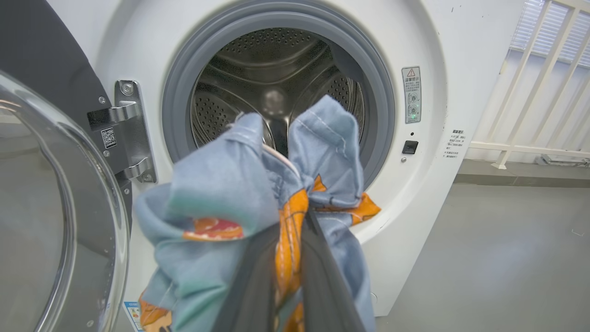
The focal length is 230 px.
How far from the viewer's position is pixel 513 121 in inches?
51.96

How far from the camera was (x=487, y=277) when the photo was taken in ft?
2.212

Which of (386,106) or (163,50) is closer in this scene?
(163,50)

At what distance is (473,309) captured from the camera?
0.578 m

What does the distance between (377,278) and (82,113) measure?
20.82 inches

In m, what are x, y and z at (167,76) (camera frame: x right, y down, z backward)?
(-0.149, -0.099, -0.267)

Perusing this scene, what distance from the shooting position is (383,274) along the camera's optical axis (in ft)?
1.491

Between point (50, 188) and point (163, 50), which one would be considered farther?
point (163, 50)

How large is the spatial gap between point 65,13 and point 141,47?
7.0 cm

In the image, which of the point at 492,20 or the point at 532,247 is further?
the point at 532,247

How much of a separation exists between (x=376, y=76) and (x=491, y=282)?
2.565ft

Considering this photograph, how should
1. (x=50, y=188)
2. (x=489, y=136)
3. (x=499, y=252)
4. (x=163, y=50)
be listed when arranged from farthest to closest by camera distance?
(x=489, y=136) > (x=499, y=252) > (x=163, y=50) > (x=50, y=188)

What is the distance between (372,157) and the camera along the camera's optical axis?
35.1 centimetres

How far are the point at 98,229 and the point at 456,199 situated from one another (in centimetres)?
131.5

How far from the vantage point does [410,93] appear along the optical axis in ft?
1.038

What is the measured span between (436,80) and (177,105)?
0.346 meters

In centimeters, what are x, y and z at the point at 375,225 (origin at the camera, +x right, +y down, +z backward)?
(14.6, 11.5, -39.9)

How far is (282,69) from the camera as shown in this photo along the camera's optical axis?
1.886 ft

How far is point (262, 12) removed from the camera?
254 mm

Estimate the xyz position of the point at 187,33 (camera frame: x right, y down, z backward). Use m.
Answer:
(-0.118, -0.142, -0.250)

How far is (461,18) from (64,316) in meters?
0.524

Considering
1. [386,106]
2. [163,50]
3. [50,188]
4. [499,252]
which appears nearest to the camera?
[50,188]

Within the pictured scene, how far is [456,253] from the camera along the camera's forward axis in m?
0.760
